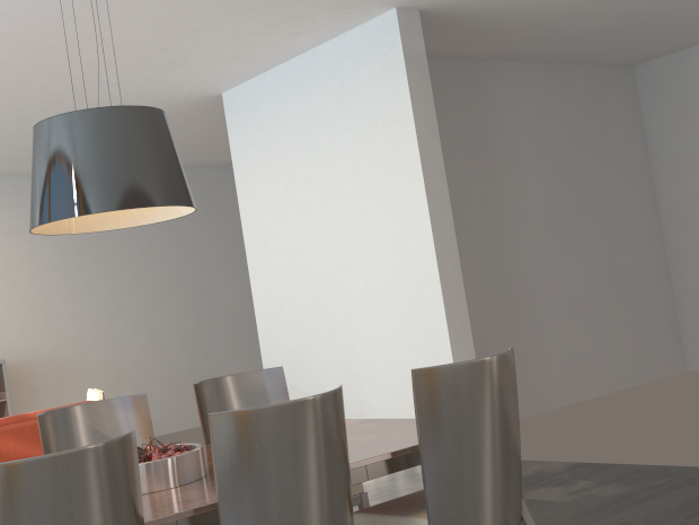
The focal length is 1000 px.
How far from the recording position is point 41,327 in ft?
35.6

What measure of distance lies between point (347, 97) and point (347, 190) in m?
0.68

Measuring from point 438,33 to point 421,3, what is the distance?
0.89 metres

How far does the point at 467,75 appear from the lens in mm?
8782

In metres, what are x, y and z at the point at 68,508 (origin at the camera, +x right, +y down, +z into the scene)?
(-0.66, 0.57, 2.32)

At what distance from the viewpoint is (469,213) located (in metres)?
8.57

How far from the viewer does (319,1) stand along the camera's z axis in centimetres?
643

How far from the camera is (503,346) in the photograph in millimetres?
8622

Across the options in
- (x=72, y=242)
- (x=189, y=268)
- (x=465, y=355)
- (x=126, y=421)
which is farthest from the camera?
(x=189, y=268)

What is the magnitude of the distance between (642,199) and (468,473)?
751cm

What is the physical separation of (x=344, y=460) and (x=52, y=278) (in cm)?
876

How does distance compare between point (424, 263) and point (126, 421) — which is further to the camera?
point (424, 263)

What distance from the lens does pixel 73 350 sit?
11075 mm

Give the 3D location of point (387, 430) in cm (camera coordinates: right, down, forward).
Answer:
(14, 63, 377)

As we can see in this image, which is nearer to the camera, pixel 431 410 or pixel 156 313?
pixel 431 410

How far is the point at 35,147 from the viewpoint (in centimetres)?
325

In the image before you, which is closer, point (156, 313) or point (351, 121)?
point (351, 121)

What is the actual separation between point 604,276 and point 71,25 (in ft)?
18.6

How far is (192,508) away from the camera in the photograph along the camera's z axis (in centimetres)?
276

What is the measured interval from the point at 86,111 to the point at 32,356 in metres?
8.18

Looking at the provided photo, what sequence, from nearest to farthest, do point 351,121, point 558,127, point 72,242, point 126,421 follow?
point 126,421 < point 351,121 < point 558,127 < point 72,242

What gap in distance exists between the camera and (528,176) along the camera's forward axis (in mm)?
9115

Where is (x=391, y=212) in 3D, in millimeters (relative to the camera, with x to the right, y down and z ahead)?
(296, -351, 7075)
